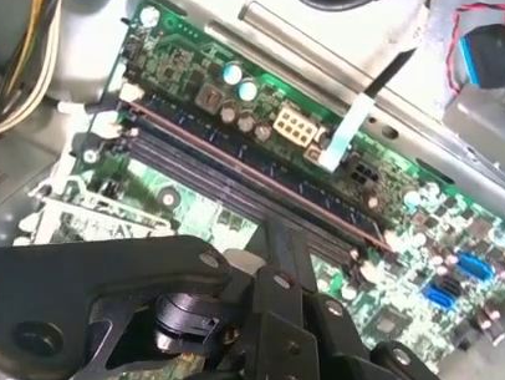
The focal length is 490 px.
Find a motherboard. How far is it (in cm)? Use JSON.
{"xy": [208, 147], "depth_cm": 21.4}
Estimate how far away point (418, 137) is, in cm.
25.1
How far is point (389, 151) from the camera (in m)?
0.24
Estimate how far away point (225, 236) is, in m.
0.27
